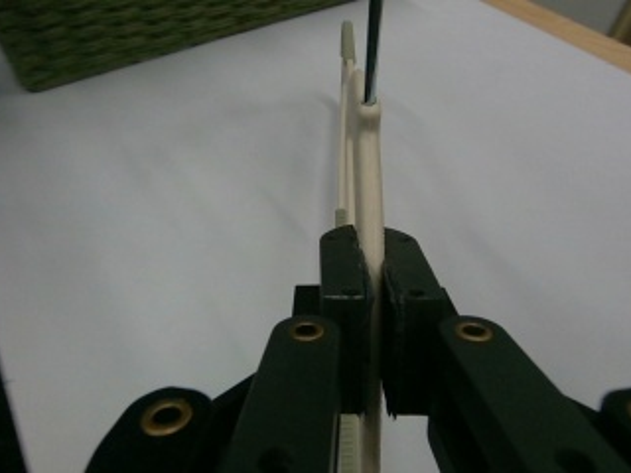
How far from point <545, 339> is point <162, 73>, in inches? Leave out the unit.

13.3

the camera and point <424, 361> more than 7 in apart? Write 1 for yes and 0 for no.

0

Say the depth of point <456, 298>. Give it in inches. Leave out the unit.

8.8

